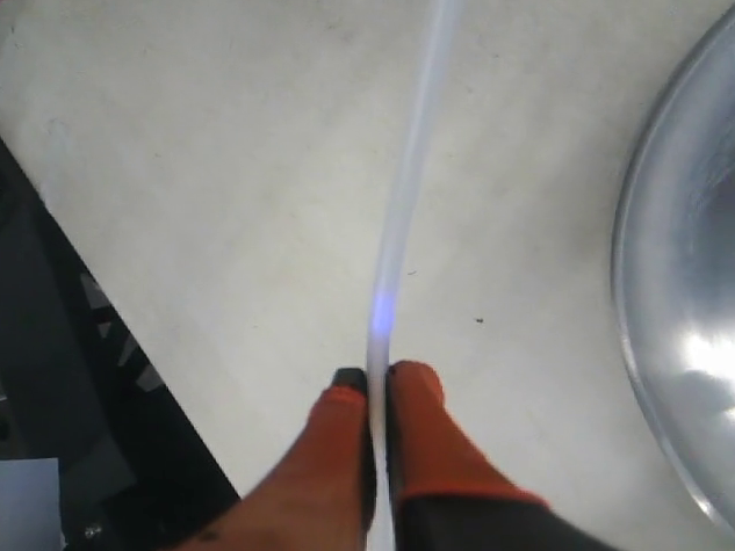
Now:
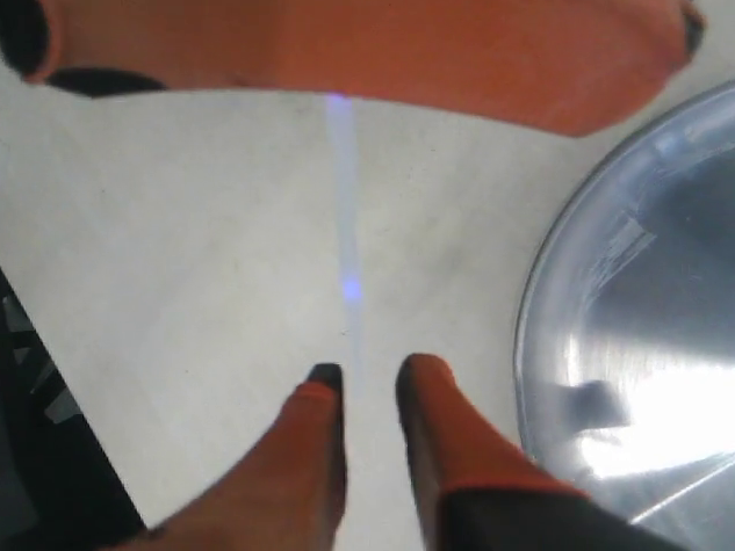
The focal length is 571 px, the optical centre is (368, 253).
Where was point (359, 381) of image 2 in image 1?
[435, 324]
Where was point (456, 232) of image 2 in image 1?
[532, 146]
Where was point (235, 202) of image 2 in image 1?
[286, 148]
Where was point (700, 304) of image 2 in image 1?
out of view
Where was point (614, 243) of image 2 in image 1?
[730, 130]
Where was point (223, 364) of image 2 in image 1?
[291, 319]
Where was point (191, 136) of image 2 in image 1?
[235, 85]
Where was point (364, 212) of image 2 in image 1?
[424, 139]
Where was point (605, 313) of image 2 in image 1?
[724, 217]
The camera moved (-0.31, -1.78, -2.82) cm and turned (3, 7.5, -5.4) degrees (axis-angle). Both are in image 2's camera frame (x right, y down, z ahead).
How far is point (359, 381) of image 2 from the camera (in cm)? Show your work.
Same point in image 1: (435, 324)
Lens distortion: small
Corrected for the turn = (435, 324) rotated by (-3, -7.5, 5.4) degrees = (352, 357)
Shift in y = 357 - 381 = -24 px
Pixels from centre = 357 - 253 = 104 px
Depth = (focal length · move down - pixels from centre · move ahead) / shift = (571 · (-1.78) - 104 · (-2.82)) / (-24) = (-1016.38 - (-293.28)) / (-24) = -723.1 / (-24) = 30.1 cm
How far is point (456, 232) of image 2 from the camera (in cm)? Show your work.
Same point in image 1: (532, 146)
Lens distortion: small
Corrected for the turn = (532, 146) rotated by (-3, -7.5, 5.4) degrees = (460, 191)
Shift in y = 191 - 232 = -41 px
Pixels from centre = 191 - 253 = -62 px
Depth = (focal length · move down - pixels from centre · move ahead) / shift = (571 · (-1.78) - (-62) · (-2.82)) / (-41) = (-1016.38 - 174.84) / (-41) = -1191.22 / (-41) = 29.1 cm
